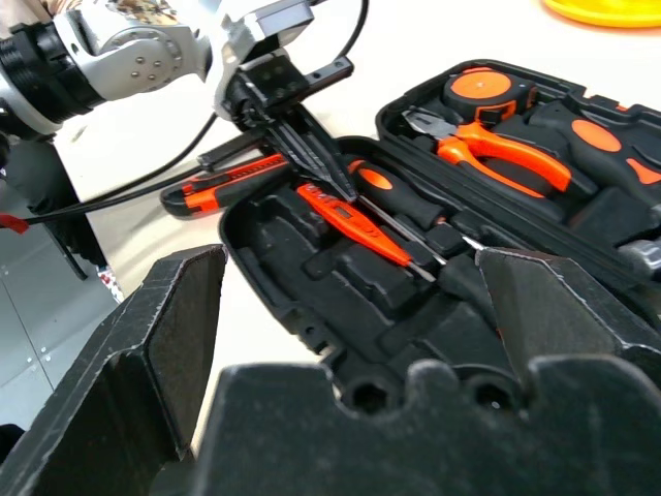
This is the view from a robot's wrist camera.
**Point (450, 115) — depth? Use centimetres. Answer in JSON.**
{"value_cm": 31.2}

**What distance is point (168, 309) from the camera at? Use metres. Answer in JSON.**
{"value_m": 0.066}

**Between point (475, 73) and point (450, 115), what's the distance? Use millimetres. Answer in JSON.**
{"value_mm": 49}

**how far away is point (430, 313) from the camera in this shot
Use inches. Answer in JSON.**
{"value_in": 8.7}

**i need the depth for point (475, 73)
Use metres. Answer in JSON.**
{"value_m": 0.328}

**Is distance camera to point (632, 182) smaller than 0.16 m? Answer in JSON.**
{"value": false}

